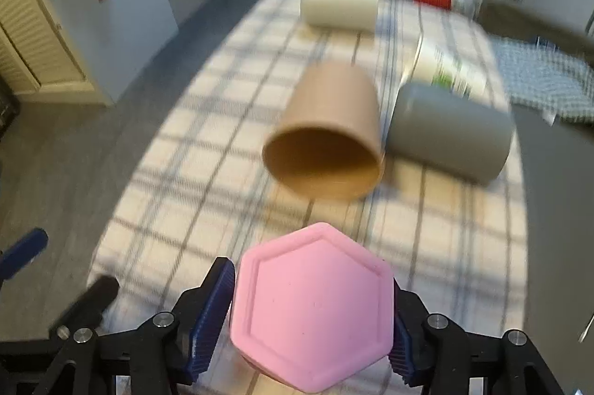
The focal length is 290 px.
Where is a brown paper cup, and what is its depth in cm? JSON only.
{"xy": [322, 149], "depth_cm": 26.3}
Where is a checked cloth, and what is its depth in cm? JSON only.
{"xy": [200, 197], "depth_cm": 24.9}
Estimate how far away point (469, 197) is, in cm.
23.6
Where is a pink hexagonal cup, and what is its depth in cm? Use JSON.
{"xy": [312, 311], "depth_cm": 7.8}
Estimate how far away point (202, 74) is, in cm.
33.0
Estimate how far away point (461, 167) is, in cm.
22.2
